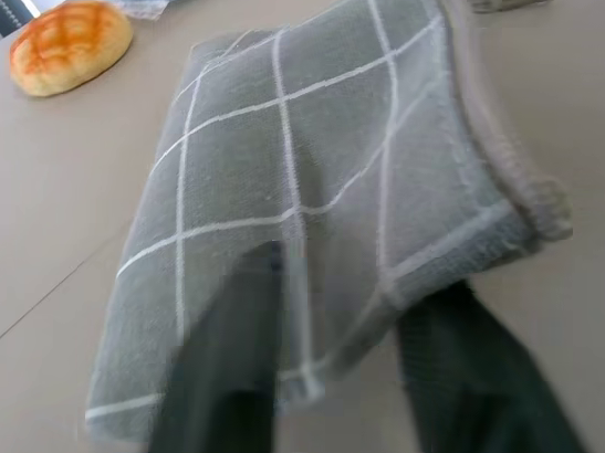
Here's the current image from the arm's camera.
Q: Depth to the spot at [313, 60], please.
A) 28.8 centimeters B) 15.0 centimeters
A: B) 15.0 centimeters
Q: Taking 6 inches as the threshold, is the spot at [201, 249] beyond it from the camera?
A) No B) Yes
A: A) No
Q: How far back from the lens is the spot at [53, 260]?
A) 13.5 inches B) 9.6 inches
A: B) 9.6 inches
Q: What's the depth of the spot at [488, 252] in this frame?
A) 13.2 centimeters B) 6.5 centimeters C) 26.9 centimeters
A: B) 6.5 centimeters
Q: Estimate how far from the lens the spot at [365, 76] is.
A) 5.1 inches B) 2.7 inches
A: A) 5.1 inches
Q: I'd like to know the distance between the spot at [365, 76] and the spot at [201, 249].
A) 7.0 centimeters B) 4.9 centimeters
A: A) 7.0 centimeters
